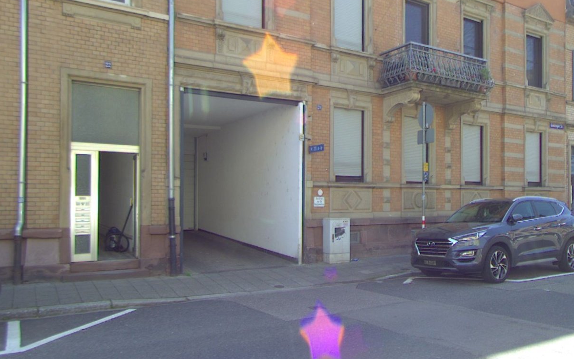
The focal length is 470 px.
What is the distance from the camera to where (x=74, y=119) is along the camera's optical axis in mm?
9134

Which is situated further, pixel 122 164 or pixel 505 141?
pixel 505 141

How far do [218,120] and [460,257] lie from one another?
354 inches

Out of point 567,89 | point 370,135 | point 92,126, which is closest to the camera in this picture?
point 92,126

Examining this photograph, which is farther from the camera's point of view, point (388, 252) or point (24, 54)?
point (388, 252)

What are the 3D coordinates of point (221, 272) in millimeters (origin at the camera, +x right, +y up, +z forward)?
(-1349, -1855, 9858)

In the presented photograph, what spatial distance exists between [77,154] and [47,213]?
1.17m

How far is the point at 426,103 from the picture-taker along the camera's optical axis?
1352 centimetres

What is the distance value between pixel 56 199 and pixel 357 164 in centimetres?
713

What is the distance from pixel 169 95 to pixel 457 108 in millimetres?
8129

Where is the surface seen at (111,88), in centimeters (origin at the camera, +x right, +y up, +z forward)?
(-342, 172, 950)

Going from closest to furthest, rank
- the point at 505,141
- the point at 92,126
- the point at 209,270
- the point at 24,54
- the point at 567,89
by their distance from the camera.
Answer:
the point at 24,54 → the point at 92,126 → the point at 209,270 → the point at 505,141 → the point at 567,89

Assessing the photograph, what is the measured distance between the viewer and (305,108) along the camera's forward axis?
11405mm

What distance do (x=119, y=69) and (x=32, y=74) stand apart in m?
1.46

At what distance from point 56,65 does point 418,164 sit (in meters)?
9.43

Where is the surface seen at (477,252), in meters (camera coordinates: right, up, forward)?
(3.56, -1.31, 8.55)

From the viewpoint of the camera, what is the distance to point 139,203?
943cm

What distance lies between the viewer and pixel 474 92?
1277 centimetres

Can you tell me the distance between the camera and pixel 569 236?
33.4ft

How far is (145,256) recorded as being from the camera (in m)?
9.47

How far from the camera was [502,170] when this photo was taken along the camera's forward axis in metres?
15.0

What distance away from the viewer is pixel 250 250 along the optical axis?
12949 millimetres
